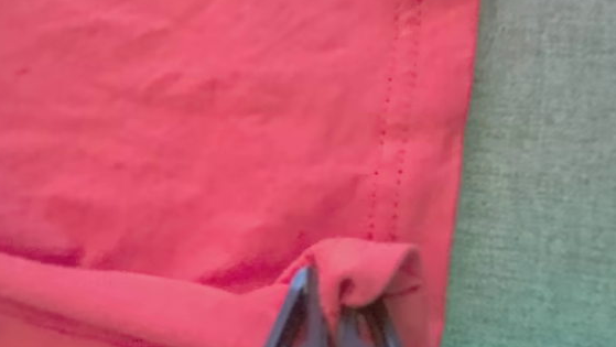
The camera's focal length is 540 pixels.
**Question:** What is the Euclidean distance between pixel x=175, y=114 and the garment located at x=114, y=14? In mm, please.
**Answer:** About 32mm apart.

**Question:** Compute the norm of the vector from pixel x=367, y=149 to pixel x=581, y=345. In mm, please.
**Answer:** I get 59mm.

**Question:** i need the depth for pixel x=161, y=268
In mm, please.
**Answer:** Estimated at 127mm.

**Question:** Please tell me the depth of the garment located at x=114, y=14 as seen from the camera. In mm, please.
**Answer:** Estimated at 139mm.

